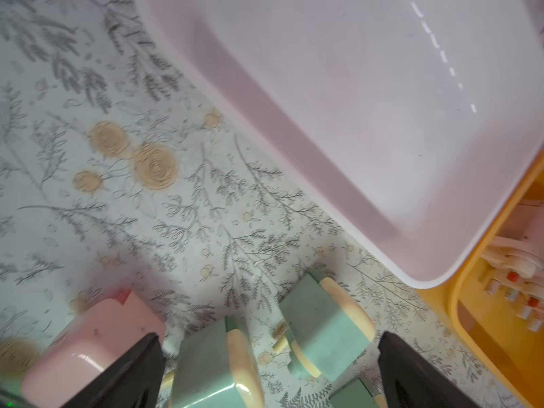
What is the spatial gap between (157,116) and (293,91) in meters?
0.133

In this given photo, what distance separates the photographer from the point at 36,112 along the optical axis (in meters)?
0.186

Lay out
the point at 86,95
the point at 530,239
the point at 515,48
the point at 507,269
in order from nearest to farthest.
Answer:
the point at 86,95, the point at 515,48, the point at 530,239, the point at 507,269

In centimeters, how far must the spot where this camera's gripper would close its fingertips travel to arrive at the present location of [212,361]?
13.1

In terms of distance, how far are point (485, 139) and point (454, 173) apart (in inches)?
2.20

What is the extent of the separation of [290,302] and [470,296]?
305mm

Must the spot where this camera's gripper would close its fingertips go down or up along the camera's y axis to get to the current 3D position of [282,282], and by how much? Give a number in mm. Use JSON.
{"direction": "down", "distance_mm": 32}

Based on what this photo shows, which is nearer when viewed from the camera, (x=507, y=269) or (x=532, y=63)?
(x=532, y=63)

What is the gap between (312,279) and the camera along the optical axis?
24.5 centimetres

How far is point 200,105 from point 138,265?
15.5 cm

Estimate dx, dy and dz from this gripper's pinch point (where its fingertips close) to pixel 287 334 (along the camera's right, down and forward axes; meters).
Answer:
(0.017, 0.085, 0.158)

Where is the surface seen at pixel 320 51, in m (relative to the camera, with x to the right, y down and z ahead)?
(0.051, -0.147, 0.240)

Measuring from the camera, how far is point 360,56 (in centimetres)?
25.2

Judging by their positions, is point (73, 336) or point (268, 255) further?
point (268, 255)

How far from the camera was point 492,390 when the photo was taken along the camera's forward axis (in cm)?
39.3

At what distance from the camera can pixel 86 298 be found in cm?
21.0

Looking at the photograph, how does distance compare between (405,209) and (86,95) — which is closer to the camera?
(86,95)

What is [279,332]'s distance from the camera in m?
0.269

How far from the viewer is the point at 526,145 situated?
0.842 ft

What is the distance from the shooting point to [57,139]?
0.630 ft

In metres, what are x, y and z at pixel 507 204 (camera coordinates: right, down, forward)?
(0.258, 0.001, 0.247)

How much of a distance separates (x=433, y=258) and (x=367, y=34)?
0.240 meters

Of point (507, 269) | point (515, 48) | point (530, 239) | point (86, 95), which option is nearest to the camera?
point (86, 95)

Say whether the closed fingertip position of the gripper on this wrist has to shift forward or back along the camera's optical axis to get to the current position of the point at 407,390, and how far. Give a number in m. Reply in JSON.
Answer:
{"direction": "back", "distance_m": 0.018}

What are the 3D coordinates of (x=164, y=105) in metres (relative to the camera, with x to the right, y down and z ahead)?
(-0.098, -0.083, 0.210)

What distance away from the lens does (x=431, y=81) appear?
27.9 centimetres

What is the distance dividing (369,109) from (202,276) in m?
0.253
